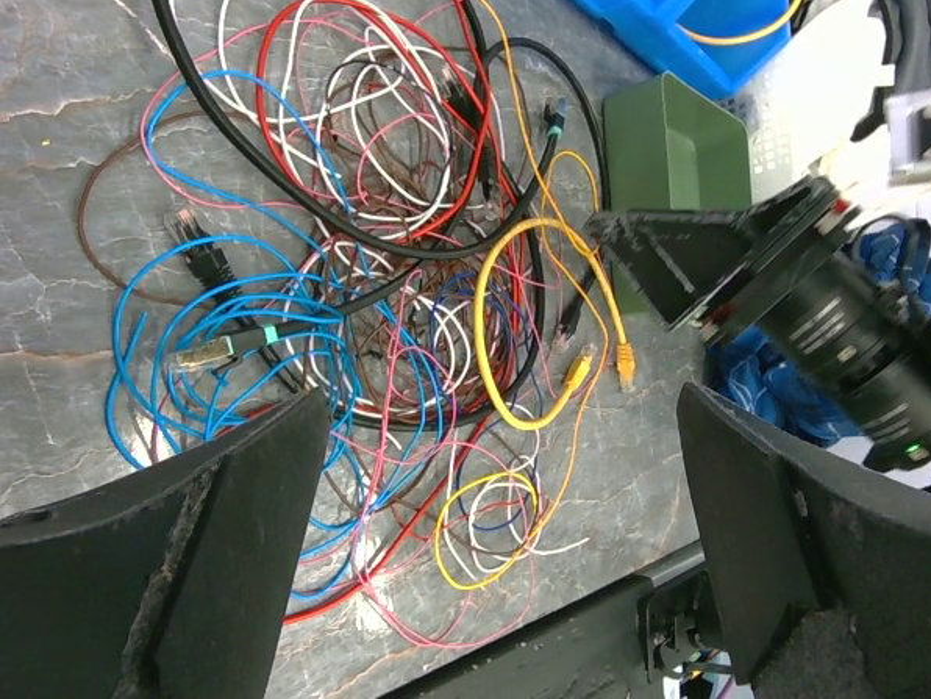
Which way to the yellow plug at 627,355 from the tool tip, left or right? right
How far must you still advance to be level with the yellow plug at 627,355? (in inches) approx. 8.8 inches
